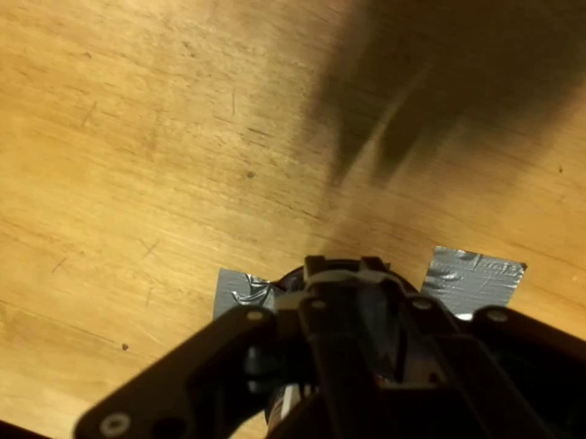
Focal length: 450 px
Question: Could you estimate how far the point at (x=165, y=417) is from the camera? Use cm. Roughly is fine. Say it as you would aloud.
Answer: Eight centimetres

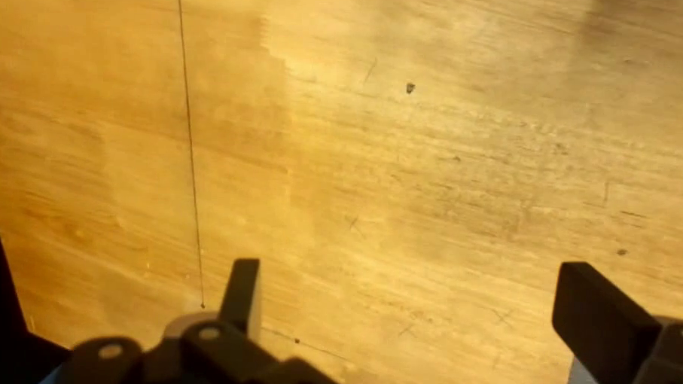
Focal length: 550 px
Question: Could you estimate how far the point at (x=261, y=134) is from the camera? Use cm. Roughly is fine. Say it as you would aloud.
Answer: Thirty-five centimetres

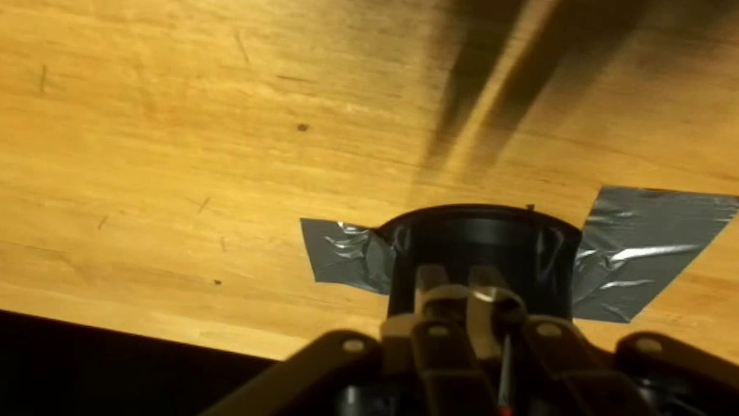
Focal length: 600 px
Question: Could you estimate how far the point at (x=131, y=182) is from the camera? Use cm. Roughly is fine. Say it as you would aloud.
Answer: Twenty-seven centimetres

